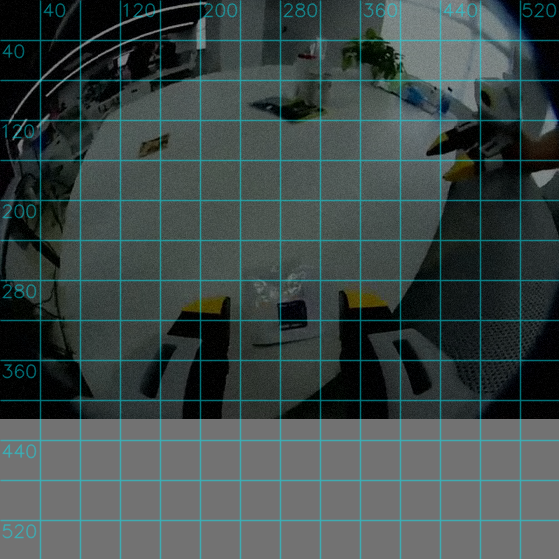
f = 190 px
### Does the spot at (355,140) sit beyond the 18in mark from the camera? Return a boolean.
false

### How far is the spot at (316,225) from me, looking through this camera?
6.9in

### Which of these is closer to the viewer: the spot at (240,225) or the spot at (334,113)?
the spot at (240,225)

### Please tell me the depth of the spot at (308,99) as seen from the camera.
15.0in

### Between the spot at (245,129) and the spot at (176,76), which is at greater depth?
the spot at (176,76)

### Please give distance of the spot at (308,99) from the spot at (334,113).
2.9in

